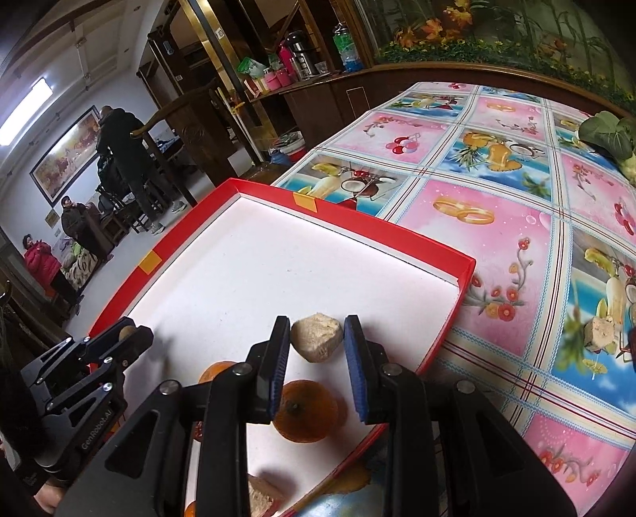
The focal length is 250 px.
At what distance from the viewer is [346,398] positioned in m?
0.110

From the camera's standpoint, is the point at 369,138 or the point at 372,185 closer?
the point at 372,185

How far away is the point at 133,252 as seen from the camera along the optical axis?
2.363 m

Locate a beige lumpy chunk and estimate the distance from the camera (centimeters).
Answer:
(316, 337), 11.5 centimeters

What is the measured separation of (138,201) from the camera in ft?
7.094

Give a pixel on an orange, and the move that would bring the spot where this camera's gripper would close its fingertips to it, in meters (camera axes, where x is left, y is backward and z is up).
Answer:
(304,409), offset (0.006, 0.040, -0.025)

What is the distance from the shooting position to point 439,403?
0.063 m

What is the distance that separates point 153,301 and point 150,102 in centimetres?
501.8

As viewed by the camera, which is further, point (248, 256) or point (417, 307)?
point (248, 256)

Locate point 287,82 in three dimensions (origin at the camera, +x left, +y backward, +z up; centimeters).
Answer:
(18.6, -128.8, 118.9)

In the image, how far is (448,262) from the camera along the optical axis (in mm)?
121

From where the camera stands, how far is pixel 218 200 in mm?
255

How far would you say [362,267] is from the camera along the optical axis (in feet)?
0.519

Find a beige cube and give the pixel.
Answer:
[602,333]

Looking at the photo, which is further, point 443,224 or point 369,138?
point 369,138

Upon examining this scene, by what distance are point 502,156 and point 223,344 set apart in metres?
0.314

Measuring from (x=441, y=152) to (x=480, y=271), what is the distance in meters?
0.160

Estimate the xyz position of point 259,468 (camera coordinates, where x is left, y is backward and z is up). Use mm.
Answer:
(30, -94, -111)

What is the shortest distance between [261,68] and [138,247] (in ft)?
7.779

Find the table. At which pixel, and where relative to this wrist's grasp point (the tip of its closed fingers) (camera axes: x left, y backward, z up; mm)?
(516, 222), offset (-151, -8, 67)

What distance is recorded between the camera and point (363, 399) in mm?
68
